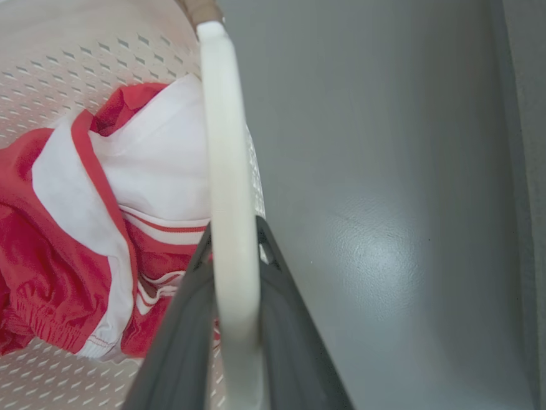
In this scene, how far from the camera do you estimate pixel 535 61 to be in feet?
0.728

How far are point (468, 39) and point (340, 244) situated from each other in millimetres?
170

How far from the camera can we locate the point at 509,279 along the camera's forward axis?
0.221 meters

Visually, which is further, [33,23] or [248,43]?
[248,43]

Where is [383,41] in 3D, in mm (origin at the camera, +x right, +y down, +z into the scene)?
(81, -121, 234)

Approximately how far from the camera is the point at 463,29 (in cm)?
22.8

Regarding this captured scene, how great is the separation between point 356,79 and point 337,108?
2.5cm

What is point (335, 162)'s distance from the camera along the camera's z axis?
9.29 inches

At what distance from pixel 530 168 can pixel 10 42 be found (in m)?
0.333

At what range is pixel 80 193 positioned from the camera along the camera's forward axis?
15.9 centimetres

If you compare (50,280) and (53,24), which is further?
(50,280)

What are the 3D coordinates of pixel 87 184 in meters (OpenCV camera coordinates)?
(-0.105, -0.012, 0.159)

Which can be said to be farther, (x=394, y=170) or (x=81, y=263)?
(x=394, y=170)

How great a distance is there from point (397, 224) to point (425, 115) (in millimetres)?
80

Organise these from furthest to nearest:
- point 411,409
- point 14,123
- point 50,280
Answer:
1. point 411,409
2. point 14,123
3. point 50,280

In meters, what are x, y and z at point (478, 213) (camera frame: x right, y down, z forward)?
(0.138, 0.006, 0.225)

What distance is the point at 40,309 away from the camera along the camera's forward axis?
0.524 feet

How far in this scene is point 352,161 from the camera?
0.235 meters

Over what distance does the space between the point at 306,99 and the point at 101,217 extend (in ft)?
0.558

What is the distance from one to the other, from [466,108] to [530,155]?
5.0cm

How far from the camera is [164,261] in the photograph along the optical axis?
17.8 centimetres

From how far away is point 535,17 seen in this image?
22.2 cm

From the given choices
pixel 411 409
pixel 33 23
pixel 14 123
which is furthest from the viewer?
pixel 411 409
